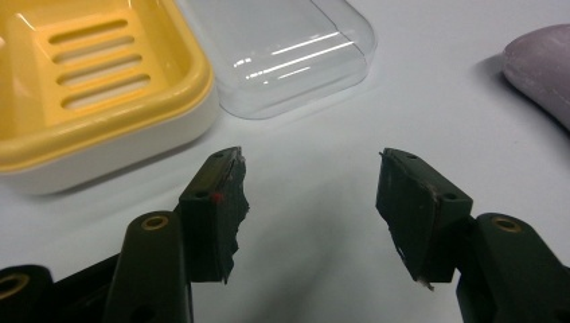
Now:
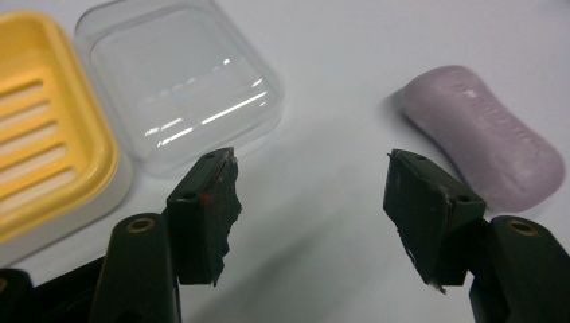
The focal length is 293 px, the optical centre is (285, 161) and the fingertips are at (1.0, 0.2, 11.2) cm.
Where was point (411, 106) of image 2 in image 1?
[517, 63]
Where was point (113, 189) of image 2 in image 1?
[198, 117]
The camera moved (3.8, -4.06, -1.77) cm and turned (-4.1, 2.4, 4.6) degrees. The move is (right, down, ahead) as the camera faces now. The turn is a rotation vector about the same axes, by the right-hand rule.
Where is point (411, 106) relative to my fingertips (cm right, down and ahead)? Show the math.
Same point in image 1: (517, 63)
Lens distortion: small
Without the rotation = (517, 63) rotated by (4.1, -2.4, -4.6) degrees = (495, 25)
Parallax in x = 495 − 411 = 84 px
Pixels from centre = 495 − 285 = 210 px
Depth = (focal length × move right − pixels from centre × move ahead) ÷ parallax = (293 × 3.8 − 210 × (-1.77)) ÷ 84 = (1113.4 − (-371.7)) ÷ 84 = 1485.1 ÷ 84 = 17.7 cm
Right of the camera = (x − centre x) × depth ÷ focal length = (411 − 285) × 17.7 ÷ 293 = 7.6 cm
Down from the camera = (y − centre y) × depth ÷ focal length = (106 − 161) × 17.7 ÷ 293 = -3.3 cm
From the fingertips = (right, down, depth) − fingertips = (7.6, -3.3, 17.7) − (1.0, 0.2, 11.2) = (6.6, -3.5, 6.5) cm
Between the fingers? no
